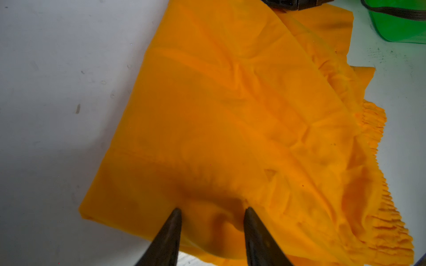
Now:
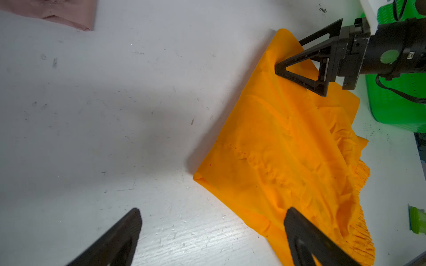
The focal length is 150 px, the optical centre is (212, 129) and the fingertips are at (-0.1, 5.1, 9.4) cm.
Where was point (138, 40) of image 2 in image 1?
out of view
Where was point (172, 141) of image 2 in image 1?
[47, 146]
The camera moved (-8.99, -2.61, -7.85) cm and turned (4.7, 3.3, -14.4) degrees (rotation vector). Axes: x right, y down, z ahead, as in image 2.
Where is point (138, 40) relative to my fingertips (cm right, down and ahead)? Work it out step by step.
Same point in image 1: out of view, so can't triangulate
Estimated depth ~ 19.6 cm
Right of the camera ~ -9.7 cm
Down from the camera ~ -10.9 cm
Offset = (right, down, depth) - fingertips = (-9.7, -10.9, 19.6) - (-0.1, 5.1, 9.4) = (-9.6, -16.0, 10.2) cm
Would closing now pinch that exact spot? no
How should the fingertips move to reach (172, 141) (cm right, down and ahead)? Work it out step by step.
Same point in image 1: (47, 146)
Lens distortion: small
Corrected for the turn = (47, 146) rotated by (-4.7, -3.3, 14.4) degrees = (26, 114)
Disparity in x = 26 - 172 = -146 px
Pixels from centre = 26 - 212 = -186 px
Depth = (focal length * move right - pixels from centre * move ahead) / disparity = (150 * (-8.99) - (-186) * (-7.85)) / (-146) = (-1348.5 - 1460.1) / (-146) = -2808.6 / (-146) = 19.2 cm
Right of the camera ~ -5.0 cm
Down from the camera ~ 1.4 cm
Offset = (right, down, depth) - fingertips = (-5.0, 1.4, 19.2) - (-0.1, 5.1, 9.4) = (-4.9, -3.7, 9.8) cm
Would closing now pinch that exact spot? no
